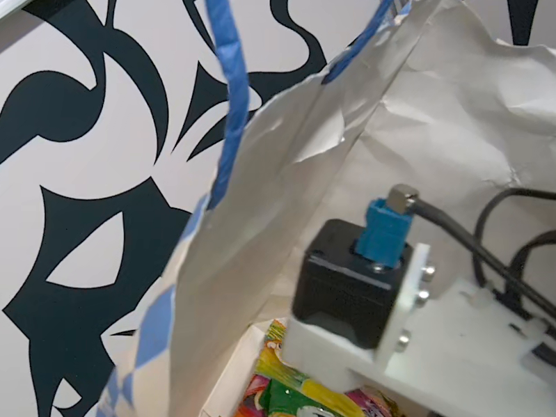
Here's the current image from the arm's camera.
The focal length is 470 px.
The spot at pixel (67, 157) — depth? A rough figure will do.
51 cm

Is the spot at pixel (58, 232) or is the spot at pixel (486, 5) the farther one from the camera?
the spot at pixel (486, 5)

The spot at pixel (299, 317) closer than 30 cm to the lens?
yep

Compare the depth of the spot at pixel (205, 118) and the spot at pixel (44, 215). Which is farther?
the spot at pixel (205, 118)

Tell me the distance from the camera to the spot at pixel (408, 111). A rough figure will do.
26 cm

what's the real distance the spot at pixel (58, 232) to the spot at pixel (205, 118)
A rough figure will do.
24 cm

